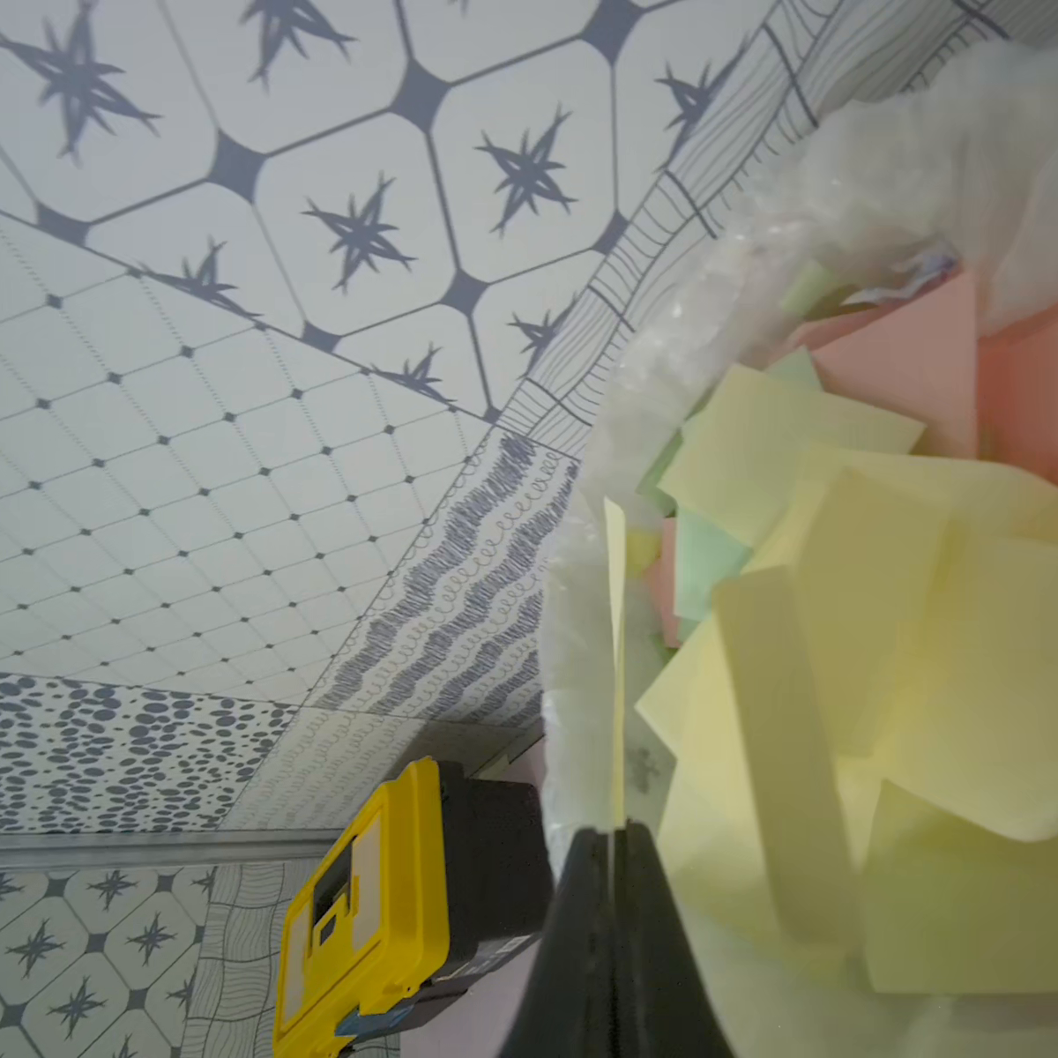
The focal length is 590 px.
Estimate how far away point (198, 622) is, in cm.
49.4
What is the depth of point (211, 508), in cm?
40.5
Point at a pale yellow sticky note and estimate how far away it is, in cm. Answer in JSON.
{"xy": [763, 416], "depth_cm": 20.1}
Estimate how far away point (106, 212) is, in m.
0.27
